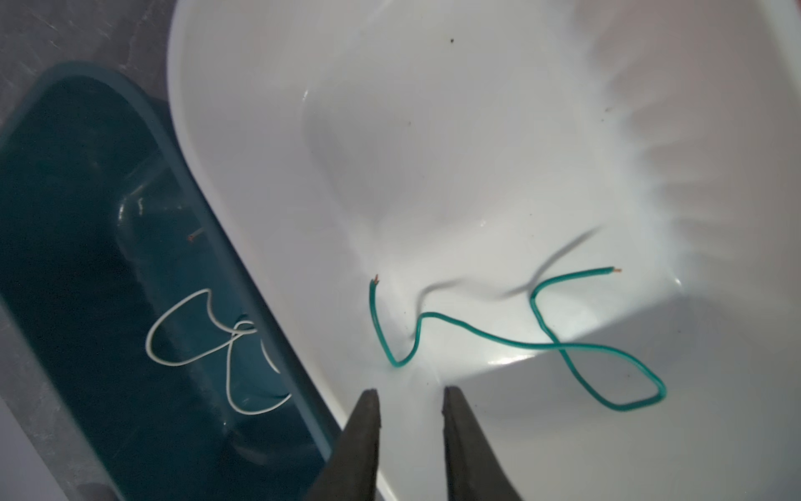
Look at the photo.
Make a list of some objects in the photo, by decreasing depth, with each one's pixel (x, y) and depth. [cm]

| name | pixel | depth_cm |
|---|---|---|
| dark teal plastic bin | [105, 225] | 20.1 |
| white plastic bin | [466, 155] | 14.2 |

